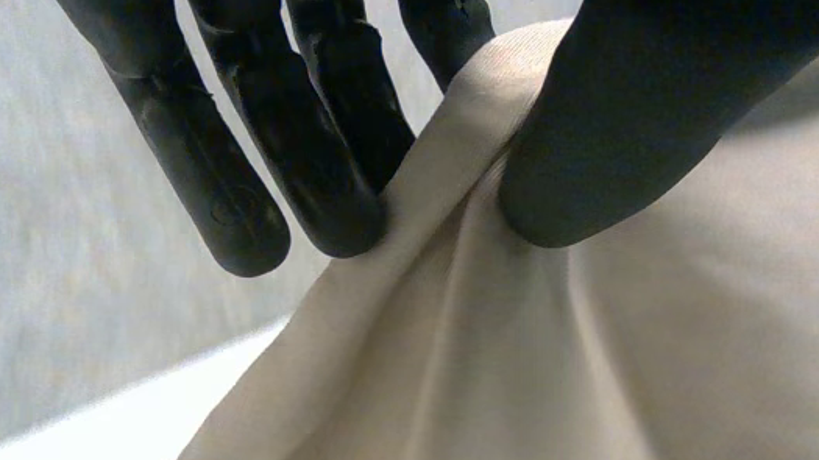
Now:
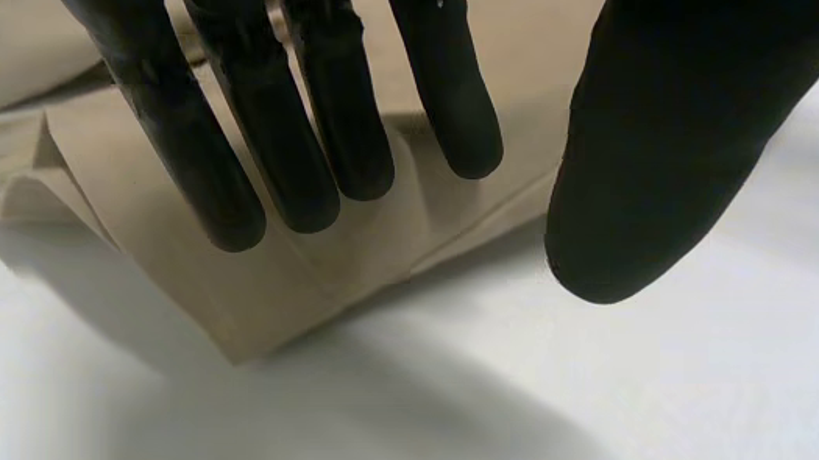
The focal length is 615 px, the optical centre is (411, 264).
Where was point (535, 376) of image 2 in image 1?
out of view
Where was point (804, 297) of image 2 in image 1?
out of view
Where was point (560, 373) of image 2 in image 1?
out of view
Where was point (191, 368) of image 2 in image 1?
out of view
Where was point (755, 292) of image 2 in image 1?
out of view
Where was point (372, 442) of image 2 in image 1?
out of view
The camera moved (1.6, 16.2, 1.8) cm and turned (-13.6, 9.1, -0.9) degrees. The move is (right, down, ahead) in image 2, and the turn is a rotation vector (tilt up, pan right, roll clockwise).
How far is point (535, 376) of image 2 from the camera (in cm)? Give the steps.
Same point in image 1: out of view, so can't triangulate
Depth by eye ≈ 16.1 cm
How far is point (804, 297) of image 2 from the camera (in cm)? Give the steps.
Same point in image 1: out of view, so can't triangulate
Depth by eye ≈ 17.5 cm
